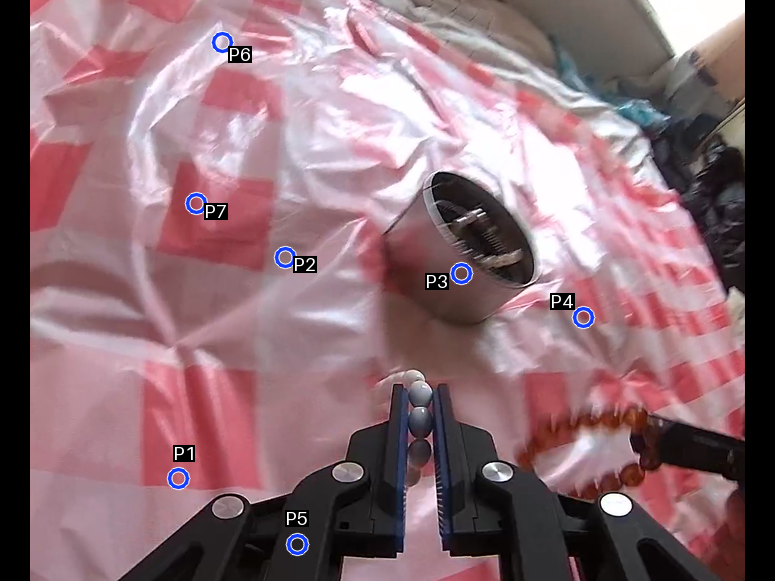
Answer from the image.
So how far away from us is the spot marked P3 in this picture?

22.2 cm

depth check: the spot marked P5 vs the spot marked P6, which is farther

the spot marked P6

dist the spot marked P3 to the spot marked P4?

18.0 cm

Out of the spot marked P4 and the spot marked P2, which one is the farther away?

the spot marked P4

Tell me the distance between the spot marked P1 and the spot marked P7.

13.1 cm

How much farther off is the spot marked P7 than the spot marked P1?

5.8 cm

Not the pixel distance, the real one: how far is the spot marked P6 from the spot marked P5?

32.4 cm

